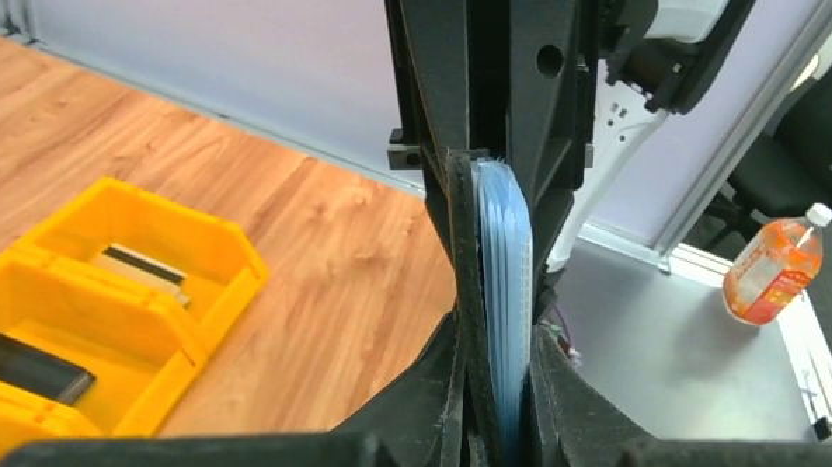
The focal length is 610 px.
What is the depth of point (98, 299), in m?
0.511
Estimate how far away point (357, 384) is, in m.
0.620
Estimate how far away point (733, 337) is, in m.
0.905
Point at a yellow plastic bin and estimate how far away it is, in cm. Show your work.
Pixel: (118, 215)
Opposite edges: (68, 204), (247, 303)
Apparent size = √((247 - 68)² + (303 - 204)²) = 205 px
Actual size ≈ 18.5 cm
Distance from the camera = focal length × actual size / apparent size = 610 × 18.5 / 205 = 55.0 cm
